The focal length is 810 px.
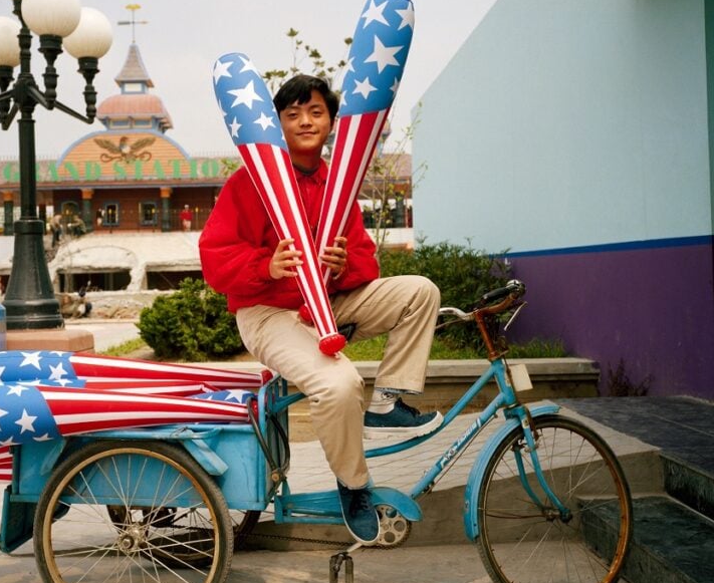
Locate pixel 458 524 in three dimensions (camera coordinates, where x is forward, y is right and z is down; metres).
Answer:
(4.15, 0.50, 1.16)

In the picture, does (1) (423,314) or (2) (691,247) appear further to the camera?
(2) (691,247)

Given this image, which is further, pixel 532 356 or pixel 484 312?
pixel 532 356

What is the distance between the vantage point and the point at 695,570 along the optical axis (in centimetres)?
313

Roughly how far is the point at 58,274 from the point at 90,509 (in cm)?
2671

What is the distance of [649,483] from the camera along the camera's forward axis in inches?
163

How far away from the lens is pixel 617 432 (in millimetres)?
4541

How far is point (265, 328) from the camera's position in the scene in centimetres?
325

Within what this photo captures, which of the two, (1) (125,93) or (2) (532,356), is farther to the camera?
(1) (125,93)

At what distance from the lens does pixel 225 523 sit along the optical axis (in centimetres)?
303

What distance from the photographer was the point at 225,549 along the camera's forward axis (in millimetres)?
3031

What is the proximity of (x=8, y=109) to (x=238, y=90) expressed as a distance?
275 inches

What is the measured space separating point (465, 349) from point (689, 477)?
4411mm

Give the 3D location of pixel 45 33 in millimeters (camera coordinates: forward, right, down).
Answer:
(8145, -3217, -2671)

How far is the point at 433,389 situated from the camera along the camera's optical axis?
20.9 feet

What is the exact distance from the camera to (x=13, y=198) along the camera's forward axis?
37.9 m

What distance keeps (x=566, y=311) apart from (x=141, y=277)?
79.8 ft

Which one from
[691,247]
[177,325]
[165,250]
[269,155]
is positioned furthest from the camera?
[165,250]

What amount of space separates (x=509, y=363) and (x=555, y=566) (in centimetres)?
105

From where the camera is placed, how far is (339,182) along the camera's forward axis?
3.24 m

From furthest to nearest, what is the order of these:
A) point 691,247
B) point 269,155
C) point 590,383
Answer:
1. point 590,383
2. point 691,247
3. point 269,155

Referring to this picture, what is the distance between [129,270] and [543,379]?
26.5m

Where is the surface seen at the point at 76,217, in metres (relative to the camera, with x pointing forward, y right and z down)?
(34.03, -12.00, -3.18)
